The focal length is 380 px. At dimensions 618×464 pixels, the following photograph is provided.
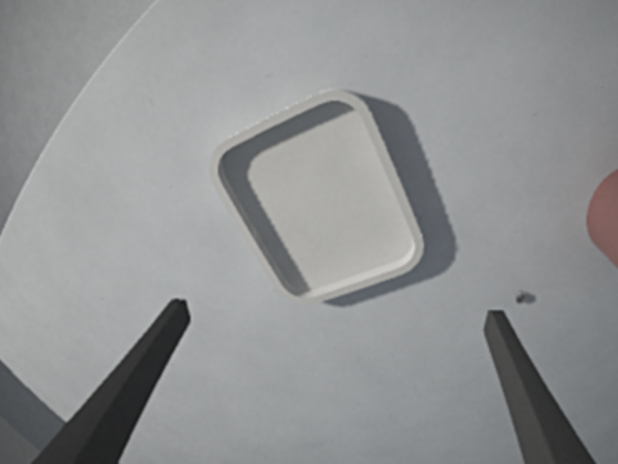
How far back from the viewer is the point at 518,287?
0.883 feet

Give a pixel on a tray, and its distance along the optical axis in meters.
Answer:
(319, 198), 0.259 meters

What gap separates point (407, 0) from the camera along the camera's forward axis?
19.5cm

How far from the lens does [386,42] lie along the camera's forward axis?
0.209m

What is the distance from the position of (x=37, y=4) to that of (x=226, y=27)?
1.502 metres

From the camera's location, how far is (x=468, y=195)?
24.4 centimetres

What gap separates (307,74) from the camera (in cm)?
22.6

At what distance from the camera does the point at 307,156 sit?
0.811 ft

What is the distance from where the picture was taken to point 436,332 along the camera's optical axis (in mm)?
300

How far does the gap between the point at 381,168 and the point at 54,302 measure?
1.238ft

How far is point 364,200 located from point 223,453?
397 millimetres

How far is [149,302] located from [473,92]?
0.318 m

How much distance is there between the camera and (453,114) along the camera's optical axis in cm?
22.2

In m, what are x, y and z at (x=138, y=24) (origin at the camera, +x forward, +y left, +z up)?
(0.224, 0.125, 0.144)

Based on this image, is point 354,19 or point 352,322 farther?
point 352,322

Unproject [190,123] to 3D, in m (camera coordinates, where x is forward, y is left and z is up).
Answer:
(0.251, 0.085, 0.075)

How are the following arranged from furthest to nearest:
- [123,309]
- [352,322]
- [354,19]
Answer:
1. [123,309]
2. [352,322]
3. [354,19]
